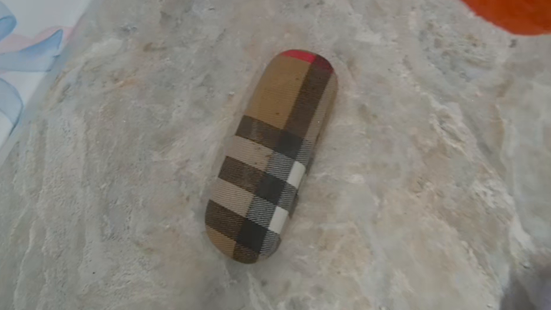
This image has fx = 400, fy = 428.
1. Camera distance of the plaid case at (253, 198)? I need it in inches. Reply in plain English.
Relative to the camera, the plaid case at (253, 198) sits at a depth of 11.1 inches.
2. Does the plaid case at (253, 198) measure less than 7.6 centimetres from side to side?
yes
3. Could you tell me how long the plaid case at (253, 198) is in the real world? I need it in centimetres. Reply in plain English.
Judging from the image, the plaid case at (253, 198) is about 15.8 centimetres long.
